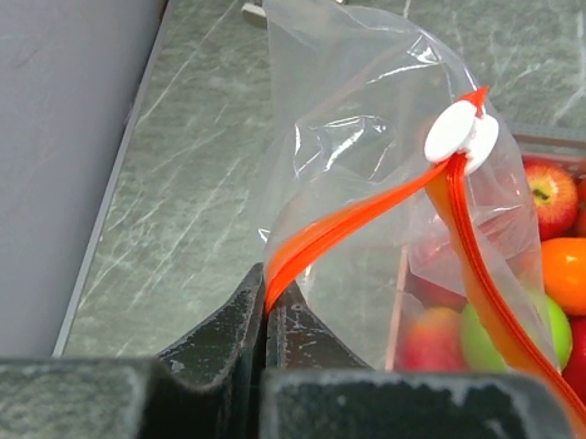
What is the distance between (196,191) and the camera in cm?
52.7

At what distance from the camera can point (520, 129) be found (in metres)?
0.406

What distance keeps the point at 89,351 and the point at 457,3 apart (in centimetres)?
54.3

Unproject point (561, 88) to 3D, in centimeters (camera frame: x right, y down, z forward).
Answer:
(27.6, -13.5, 49.9)

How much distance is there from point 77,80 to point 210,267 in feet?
0.770

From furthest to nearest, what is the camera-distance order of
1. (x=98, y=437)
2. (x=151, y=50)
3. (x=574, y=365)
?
1. (x=151, y=50)
2. (x=574, y=365)
3. (x=98, y=437)

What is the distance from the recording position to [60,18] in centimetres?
46.1

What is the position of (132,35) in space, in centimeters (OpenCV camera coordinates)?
(-19.0, -21.7, 57.7)

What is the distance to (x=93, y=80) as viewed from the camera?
0.523m

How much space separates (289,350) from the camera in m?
0.084

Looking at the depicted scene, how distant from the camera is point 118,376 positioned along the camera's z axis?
3.3 cm

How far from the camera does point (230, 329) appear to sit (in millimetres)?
93

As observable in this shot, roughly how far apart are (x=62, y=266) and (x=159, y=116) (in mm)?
197

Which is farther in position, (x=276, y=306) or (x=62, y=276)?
(x=62, y=276)

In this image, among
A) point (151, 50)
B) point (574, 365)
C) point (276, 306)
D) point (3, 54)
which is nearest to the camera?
point (276, 306)

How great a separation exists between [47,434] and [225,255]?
0.475 metres

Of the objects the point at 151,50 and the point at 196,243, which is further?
the point at 151,50

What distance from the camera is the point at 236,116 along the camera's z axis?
545 millimetres

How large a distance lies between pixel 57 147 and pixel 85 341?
198 mm

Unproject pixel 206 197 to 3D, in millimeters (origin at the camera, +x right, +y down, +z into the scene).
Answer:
(-92, -23, 523)

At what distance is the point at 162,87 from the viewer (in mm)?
569

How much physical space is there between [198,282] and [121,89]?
0.254 metres

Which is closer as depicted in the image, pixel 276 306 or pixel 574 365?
pixel 276 306
